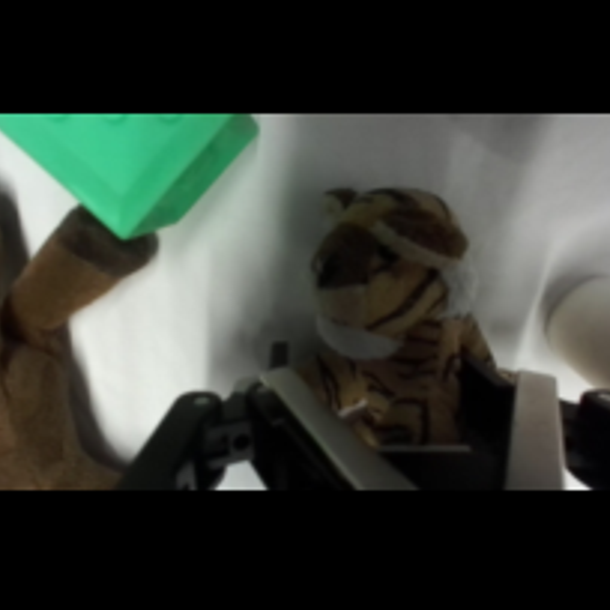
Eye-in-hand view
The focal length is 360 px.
Point to a larger dark brown plush animal. Return JSON.
=> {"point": [25, 342]}
Is pixel (593, 142) or is the small tan-orange striped plush tiger the farther one from the camera? Return JSON.
=> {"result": "pixel (593, 142)"}
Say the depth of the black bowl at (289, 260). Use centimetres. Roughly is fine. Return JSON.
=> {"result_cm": null}
Give the pixel coordinates of the white table. Return JSON.
=> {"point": [258, 282]}
Give a pixel on the bright green block, and its distance along the optical axis in centimetres. Return JSON.
=> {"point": [130, 162], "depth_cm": 10}
